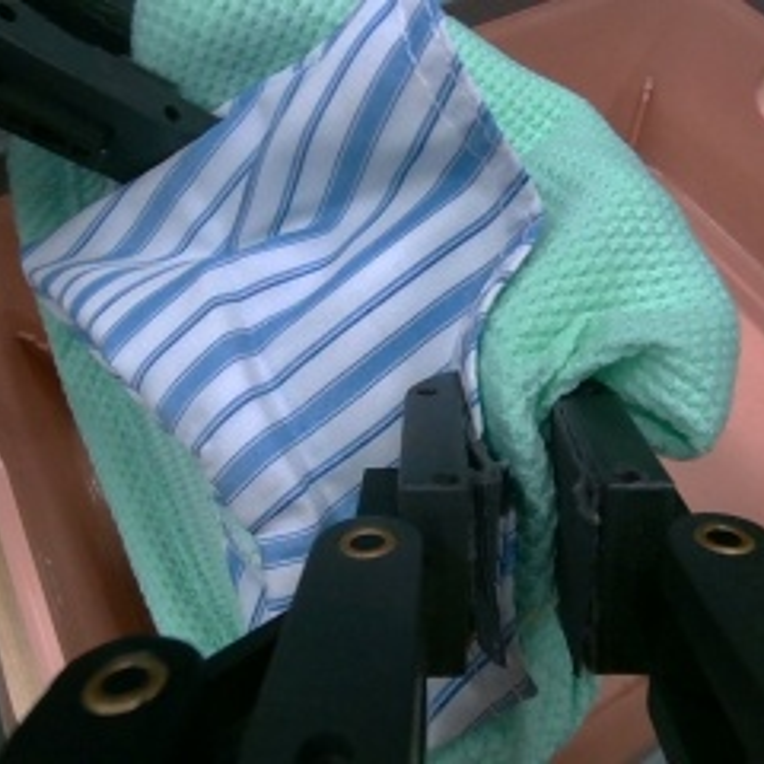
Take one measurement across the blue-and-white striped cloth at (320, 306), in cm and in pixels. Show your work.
True size: about 6.5 cm
Opposite edges: (163, 423), (517, 163)
Apparent size = sqrt((517 - 163)^2 + (423 - 163)^2) = 439 px
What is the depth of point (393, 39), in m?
0.104
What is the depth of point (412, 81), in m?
0.105
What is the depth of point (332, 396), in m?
0.103
